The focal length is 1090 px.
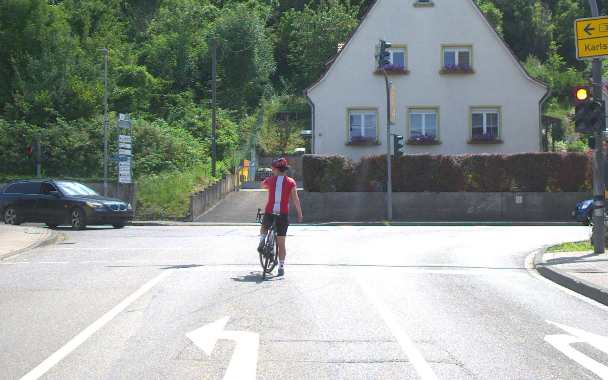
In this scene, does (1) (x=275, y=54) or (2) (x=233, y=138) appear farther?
(1) (x=275, y=54)

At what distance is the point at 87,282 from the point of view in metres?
14.5

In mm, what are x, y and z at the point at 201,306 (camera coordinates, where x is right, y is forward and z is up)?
(-1103, 11872, -1311)

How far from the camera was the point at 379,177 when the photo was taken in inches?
1597

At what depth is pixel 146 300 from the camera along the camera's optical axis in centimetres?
1248

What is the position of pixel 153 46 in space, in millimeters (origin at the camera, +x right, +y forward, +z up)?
(-9259, 67668, 8668)

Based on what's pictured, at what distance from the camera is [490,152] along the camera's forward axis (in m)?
40.1

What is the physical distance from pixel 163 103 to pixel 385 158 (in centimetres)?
2639

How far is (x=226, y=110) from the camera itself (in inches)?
2409

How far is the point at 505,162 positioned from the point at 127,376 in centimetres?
3344

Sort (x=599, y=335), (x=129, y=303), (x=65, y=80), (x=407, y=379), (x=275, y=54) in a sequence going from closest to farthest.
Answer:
(x=407, y=379) < (x=599, y=335) < (x=129, y=303) < (x=65, y=80) < (x=275, y=54)

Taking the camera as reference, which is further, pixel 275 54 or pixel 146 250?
pixel 275 54

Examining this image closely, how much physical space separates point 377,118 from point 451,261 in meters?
28.4

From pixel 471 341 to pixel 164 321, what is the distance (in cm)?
302

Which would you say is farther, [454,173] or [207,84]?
[207,84]

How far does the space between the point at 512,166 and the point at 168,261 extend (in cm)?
2422

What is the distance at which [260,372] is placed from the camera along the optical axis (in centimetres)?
800

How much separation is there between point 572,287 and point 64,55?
37360mm

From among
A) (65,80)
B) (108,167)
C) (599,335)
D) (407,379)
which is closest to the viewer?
(407,379)

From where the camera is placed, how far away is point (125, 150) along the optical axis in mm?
44518

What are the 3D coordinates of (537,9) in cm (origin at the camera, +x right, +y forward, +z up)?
(1612, 7431, 1203)

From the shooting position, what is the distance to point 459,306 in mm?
12143

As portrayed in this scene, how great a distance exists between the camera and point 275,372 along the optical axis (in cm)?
801
